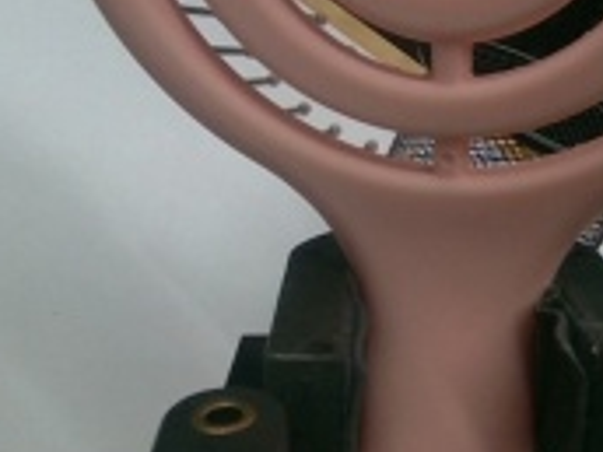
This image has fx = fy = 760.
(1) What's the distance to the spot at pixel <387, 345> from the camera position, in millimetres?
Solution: 86 mm
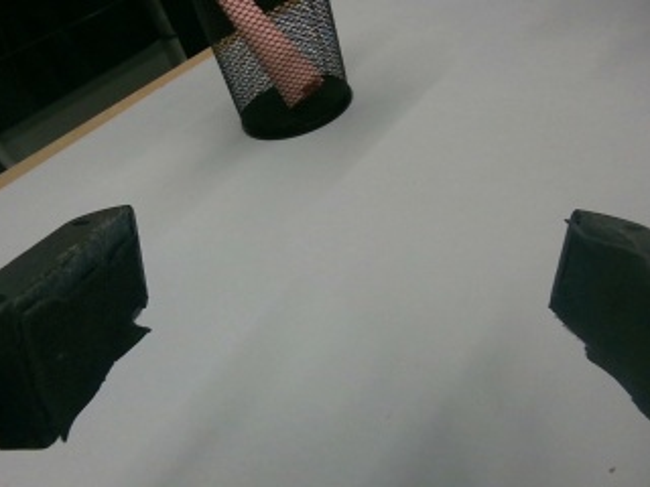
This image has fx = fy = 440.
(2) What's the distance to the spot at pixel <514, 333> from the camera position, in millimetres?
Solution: 152 mm
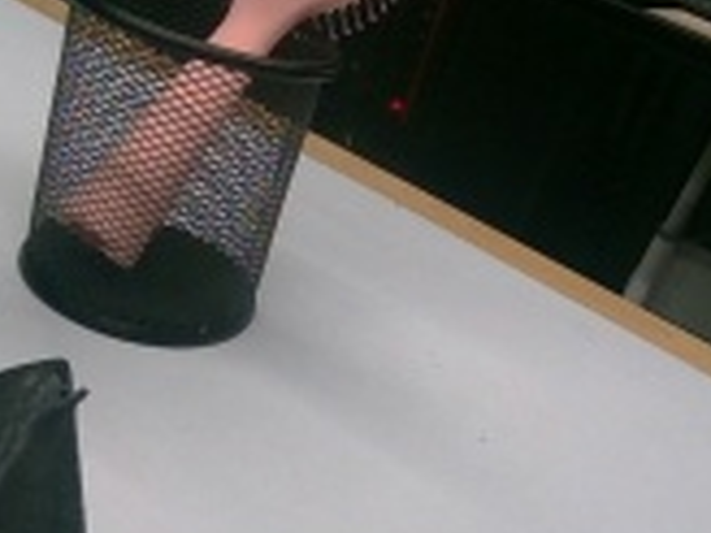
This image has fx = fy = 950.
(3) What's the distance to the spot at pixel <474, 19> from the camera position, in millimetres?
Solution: 1876 mm
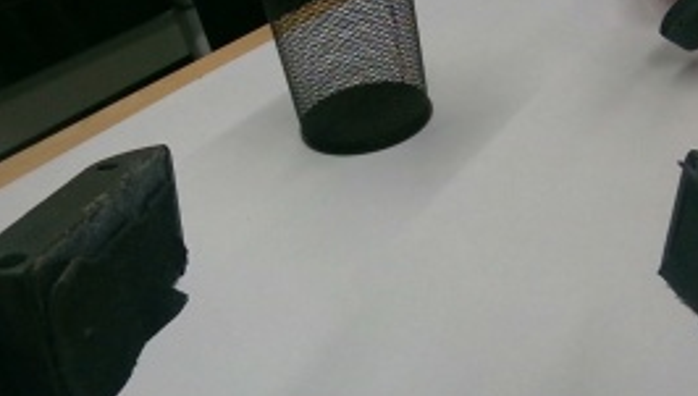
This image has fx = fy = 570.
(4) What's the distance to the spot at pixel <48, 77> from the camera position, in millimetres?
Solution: 1678 mm
